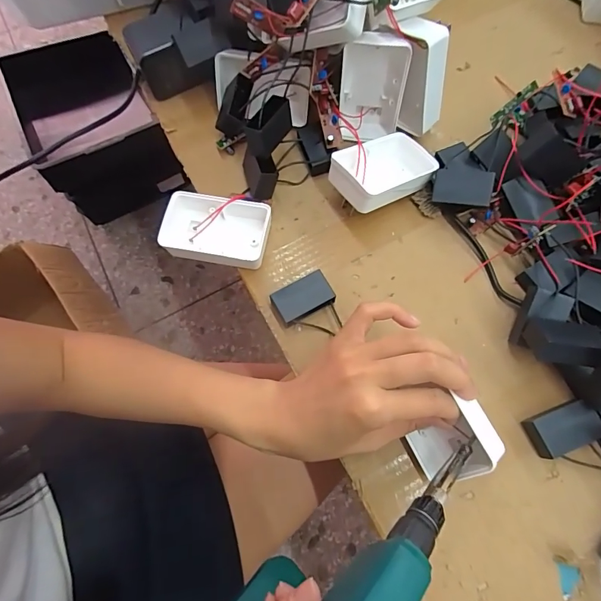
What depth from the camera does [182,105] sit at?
1.359 ft

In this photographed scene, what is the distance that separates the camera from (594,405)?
291 millimetres

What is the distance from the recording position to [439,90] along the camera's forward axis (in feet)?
1.134

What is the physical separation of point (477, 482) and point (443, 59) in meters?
0.333

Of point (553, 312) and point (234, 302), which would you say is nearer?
point (553, 312)

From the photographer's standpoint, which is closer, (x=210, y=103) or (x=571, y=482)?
(x=571, y=482)

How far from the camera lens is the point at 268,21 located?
0.319 metres

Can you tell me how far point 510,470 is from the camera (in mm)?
296

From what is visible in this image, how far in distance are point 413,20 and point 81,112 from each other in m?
1.120

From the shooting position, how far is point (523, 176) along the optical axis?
33.5 cm

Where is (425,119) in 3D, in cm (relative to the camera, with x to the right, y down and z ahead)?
(11.5, -16.7, 36.4)

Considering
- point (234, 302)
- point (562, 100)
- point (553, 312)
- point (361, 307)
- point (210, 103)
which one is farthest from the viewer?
point (234, 302)

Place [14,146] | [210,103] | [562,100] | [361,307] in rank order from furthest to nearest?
[14,146]
[210,103]
[562,100]
[361,307]

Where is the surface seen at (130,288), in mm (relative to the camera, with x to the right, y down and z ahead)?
(-497, -34, 1153)

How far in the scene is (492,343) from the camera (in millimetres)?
327

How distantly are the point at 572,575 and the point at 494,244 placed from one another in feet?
0.832

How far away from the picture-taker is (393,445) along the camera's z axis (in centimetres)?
30.2

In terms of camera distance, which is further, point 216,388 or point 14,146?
point 14,146

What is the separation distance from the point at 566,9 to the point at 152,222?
108.2cm

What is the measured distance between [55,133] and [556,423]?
1.384 meters

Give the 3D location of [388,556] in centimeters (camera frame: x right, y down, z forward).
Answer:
(4.4, 12.8, 19.8)

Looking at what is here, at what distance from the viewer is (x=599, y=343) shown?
10.81 inches

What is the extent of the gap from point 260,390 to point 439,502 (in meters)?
0.141
